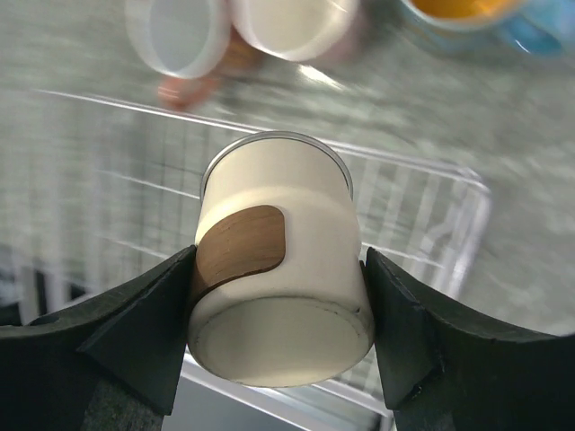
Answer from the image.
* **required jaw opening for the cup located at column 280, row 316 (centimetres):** 5.6
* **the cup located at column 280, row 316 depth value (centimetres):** 10.6
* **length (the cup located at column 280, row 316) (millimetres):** 103
